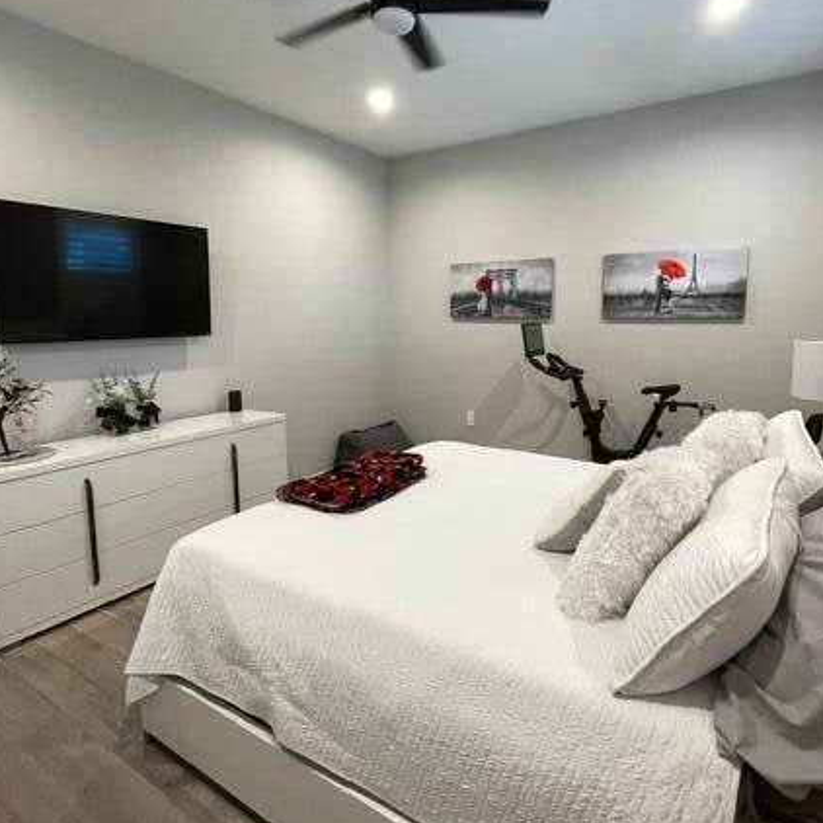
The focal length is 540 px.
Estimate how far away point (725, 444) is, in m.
1.690
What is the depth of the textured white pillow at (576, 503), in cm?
157.3
